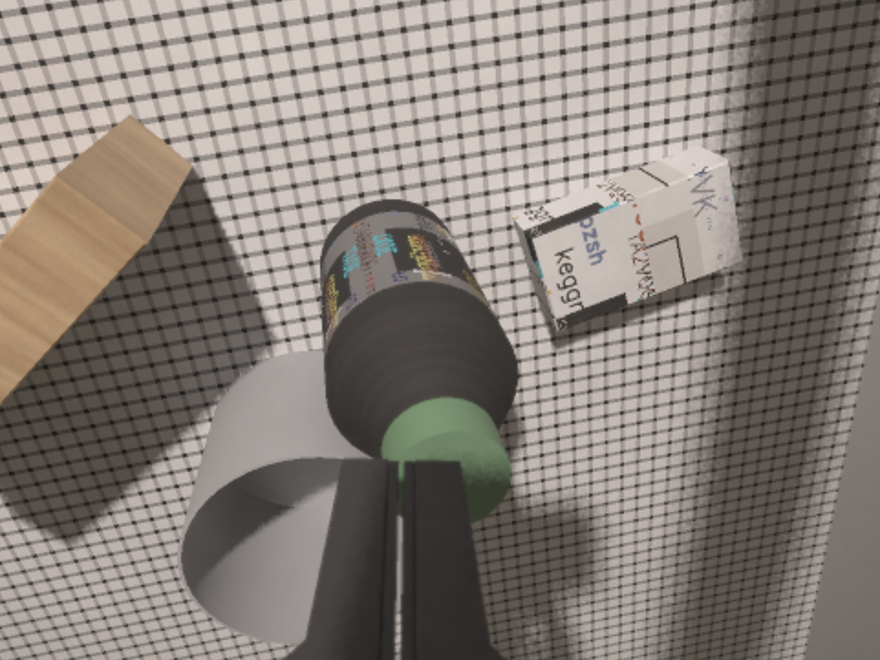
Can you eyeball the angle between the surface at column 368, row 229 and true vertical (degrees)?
0 degrees

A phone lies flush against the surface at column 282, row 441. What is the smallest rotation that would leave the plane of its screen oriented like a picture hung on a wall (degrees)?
2 degrees

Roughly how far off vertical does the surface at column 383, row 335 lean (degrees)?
31 degrees

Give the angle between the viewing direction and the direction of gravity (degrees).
32 degrees

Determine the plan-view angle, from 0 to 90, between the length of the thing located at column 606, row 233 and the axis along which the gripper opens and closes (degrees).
21 degrees

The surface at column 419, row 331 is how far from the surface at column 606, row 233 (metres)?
0.11 m

